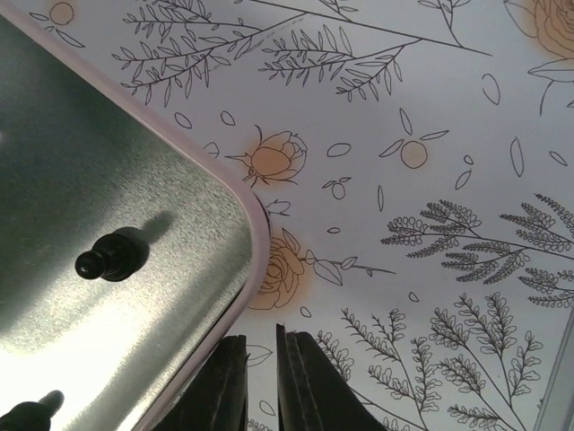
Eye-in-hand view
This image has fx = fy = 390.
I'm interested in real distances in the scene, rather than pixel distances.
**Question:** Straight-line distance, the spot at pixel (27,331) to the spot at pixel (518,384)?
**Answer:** Roughly 6.7 in

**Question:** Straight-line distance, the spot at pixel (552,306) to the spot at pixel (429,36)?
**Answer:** Roughly 4.0 in

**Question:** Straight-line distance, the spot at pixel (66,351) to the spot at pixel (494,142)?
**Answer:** Roughly 6.4 in

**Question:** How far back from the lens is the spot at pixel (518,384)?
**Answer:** Roughly 5.4 in

